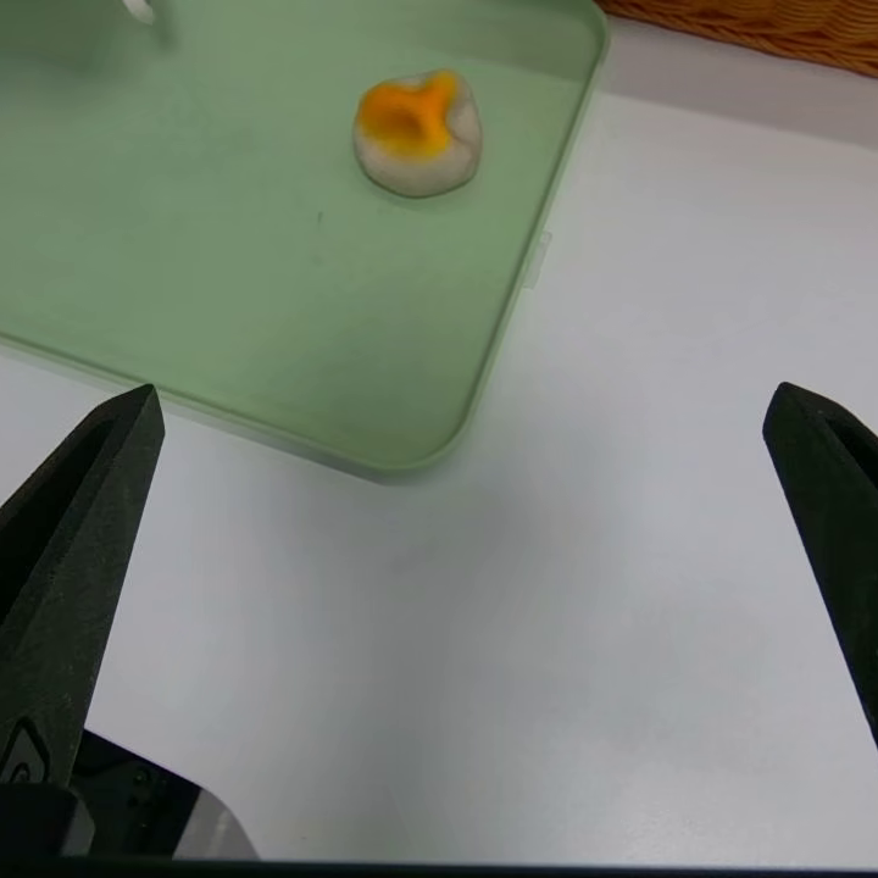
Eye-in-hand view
Q: Estimate the camera's range to the round food. [cm]
A: 35 cm.
Q: Could a parallel gripper set to 10 cm close around the round food? Answer yes or no.
A: Yes.
Q: how far away is the tray from the camera in this shot
[cm]
A: 42 cm.
